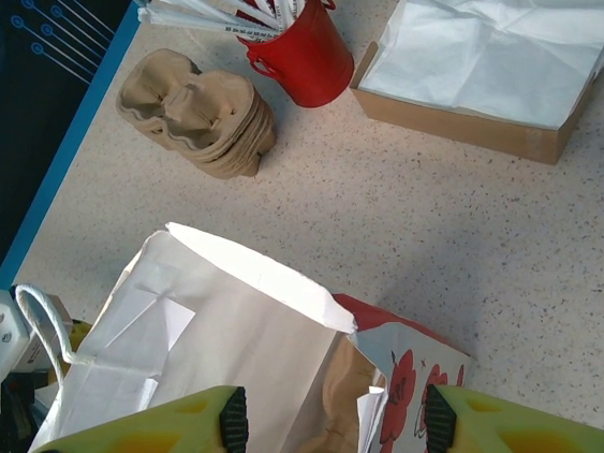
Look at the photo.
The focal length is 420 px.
Distance from the claw tips to the paper bag at pixel (x=218, y=311) is estimated at 6.1 inches.
Looking down the gripper's axis, the fingertips are behind the napkin box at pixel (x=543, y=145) by 11.4 inches.
To line up with the napkin box, the gripper must shift right.
